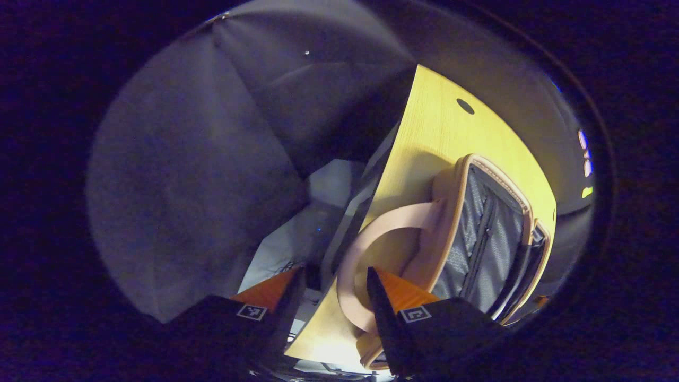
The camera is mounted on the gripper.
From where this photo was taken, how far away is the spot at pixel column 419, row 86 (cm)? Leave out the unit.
25.6
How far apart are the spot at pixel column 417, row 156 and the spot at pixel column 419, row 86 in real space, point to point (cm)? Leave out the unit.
20.2
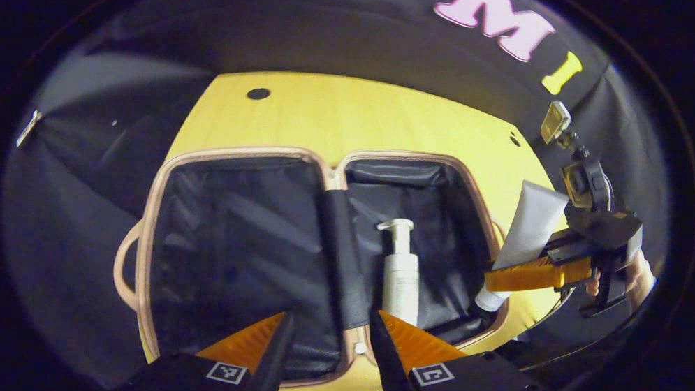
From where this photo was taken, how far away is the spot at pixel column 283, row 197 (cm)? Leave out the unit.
29.6
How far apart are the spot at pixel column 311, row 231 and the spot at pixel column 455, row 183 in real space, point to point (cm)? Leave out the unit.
25.5
